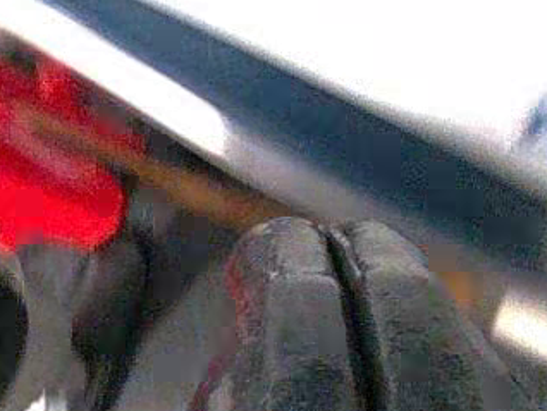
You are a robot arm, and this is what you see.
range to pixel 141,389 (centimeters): 64.9
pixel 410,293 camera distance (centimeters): 7.2
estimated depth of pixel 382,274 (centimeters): 7.5
